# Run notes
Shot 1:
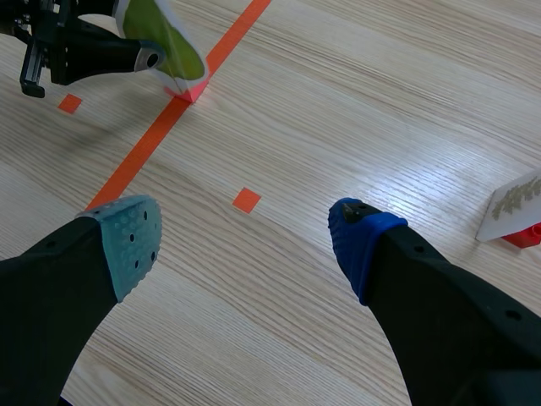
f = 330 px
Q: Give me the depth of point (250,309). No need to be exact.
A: 28 centimeters
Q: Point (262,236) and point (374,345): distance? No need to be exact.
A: 13 centimeters
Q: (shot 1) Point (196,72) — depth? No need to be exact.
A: 32 centimeters
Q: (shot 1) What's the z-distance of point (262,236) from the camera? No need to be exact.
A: 30 centimeters
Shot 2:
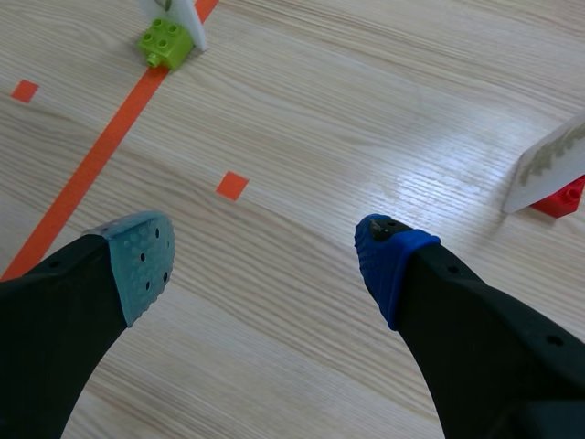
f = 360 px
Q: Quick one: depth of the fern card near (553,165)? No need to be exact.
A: 22 centimeters
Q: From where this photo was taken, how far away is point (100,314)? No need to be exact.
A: 10 centimeters
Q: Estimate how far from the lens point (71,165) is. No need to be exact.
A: 30 centimeters
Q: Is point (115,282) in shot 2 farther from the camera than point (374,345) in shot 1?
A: nope
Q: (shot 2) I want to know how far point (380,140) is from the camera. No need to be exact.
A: 29 centimeters
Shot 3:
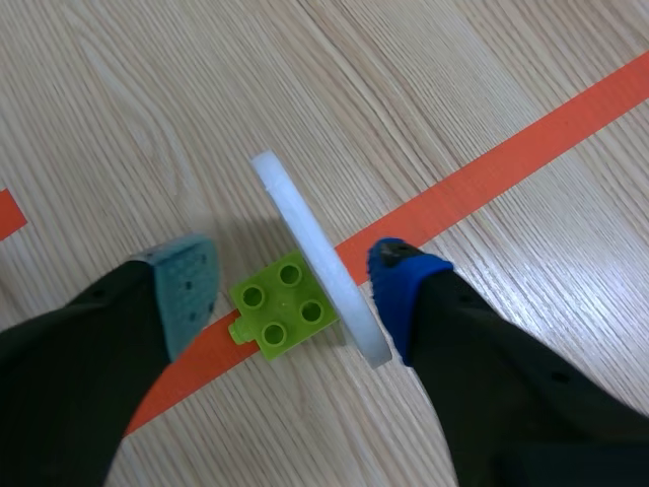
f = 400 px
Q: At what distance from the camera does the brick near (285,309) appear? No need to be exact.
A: 15 centimeters
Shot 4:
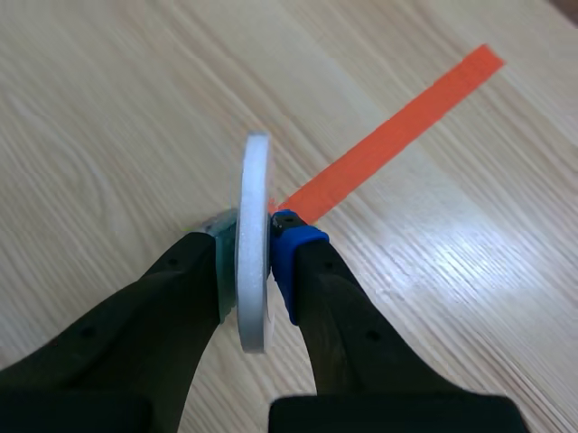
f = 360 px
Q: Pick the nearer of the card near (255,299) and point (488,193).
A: the card near (255,299)
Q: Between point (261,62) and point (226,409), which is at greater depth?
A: point (261,62)
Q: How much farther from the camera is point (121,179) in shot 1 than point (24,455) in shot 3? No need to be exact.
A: 25 centimeters
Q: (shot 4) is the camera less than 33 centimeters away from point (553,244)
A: yep
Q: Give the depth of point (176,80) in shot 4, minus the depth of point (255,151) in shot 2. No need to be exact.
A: -8 centimeters
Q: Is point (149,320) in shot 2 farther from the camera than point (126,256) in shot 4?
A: yep
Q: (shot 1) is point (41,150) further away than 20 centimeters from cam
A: yep
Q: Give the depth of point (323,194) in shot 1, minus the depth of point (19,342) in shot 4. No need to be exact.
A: 13 centimeters
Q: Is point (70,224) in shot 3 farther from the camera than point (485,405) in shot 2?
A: yep
